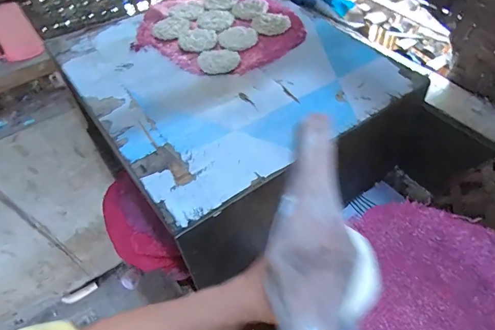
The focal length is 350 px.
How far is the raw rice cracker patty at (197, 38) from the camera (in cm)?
73.9
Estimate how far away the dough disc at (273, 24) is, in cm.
77.3
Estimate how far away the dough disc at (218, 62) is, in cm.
70.1
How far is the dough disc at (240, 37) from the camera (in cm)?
74.2
